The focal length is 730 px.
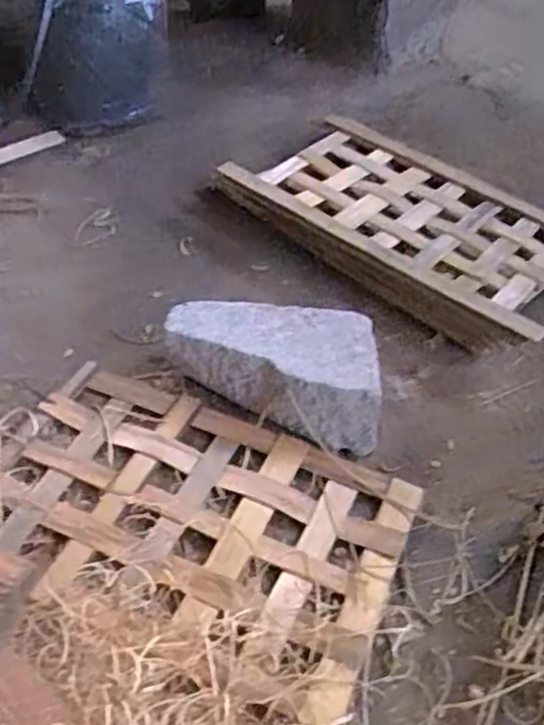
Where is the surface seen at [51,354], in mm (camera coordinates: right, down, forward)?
(-218, -7, 734)

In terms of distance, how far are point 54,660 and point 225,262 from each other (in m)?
0.481

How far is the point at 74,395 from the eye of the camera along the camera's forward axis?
698 millimetres

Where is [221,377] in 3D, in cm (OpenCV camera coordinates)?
(-4.7, 1.4, 68.7)

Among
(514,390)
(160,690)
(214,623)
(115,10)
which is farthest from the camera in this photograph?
(115,10)

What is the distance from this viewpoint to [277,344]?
2.210 feet

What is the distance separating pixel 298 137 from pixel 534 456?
583mm

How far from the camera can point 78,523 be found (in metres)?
0.596

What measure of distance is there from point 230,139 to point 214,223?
0.682ft

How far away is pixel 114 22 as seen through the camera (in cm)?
94.0

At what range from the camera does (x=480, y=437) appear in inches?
27.15

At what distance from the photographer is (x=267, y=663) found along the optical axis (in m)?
0.517

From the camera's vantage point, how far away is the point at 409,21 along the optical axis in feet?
3.709

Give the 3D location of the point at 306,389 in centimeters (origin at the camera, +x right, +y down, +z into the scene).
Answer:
(3.1, 2.4, 64.8)

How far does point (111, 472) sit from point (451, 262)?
1.387 ft

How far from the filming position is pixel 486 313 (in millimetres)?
743

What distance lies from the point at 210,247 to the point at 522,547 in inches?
19.04

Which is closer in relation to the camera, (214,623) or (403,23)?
(214,623)

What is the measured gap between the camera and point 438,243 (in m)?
0.809

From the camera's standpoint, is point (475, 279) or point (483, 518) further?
point (475, 279)

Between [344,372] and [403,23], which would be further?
[403,23]

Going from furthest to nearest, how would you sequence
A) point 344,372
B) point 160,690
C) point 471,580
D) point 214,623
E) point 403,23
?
point 403,23 > point 344,372 > point 471,580 > point 214,623 > point 160,690

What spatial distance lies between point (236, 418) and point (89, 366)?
16.0 cm
